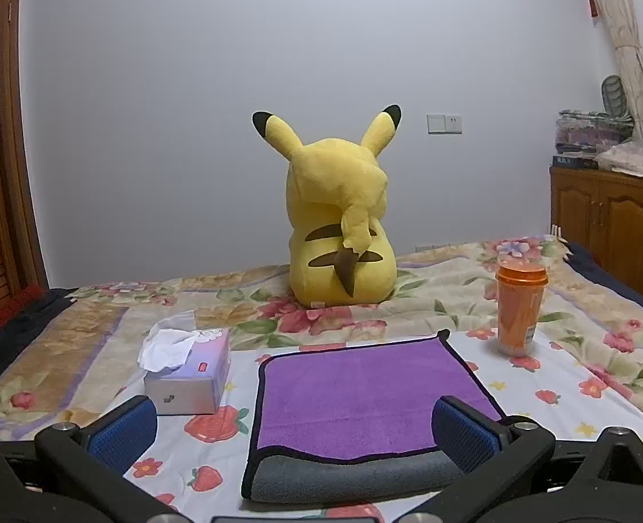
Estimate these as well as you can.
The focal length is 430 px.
What's the range from the camera to point column 170, row 157?
a: 5.8 ft
b: 26.5 ft
c: 2.7 ft
d: 12.4 ft

a: 5.8 ft

From the camera's point of view, which is nearer: point column 69, row 323 or point column 508, row 189?
a: point column 69, row 323
b: point column 508, row 189

a: point column 69, row 323

Which is the more distant of point column 355, row 441 and point column 207, row 189?
a: point column 207, row 189
b: point column 355, row 441

a: point column 207, row 189

Say the depth of point column 442, row 137.
a: 6.2 ft
b: 12.7 ft
c: 3.0 ft
d: 26.1 ft

a: 6.2 ft

